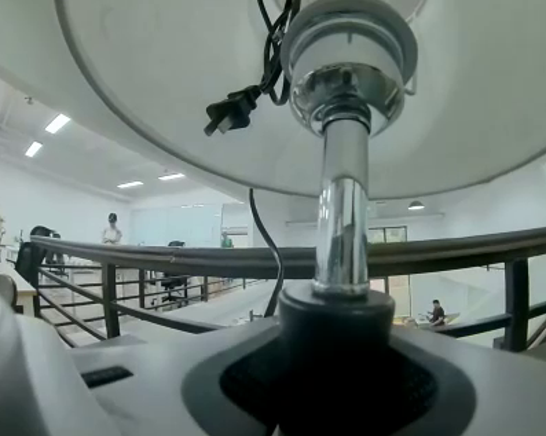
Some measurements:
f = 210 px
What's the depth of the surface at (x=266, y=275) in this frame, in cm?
51.4cm.
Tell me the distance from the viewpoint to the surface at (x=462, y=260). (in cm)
34.5cm.
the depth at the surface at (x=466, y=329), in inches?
12.9in.
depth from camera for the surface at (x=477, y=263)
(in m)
0.331m.
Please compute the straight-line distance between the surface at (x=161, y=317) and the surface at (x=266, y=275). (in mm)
426mm.
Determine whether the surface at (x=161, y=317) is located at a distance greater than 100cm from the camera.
Nope.
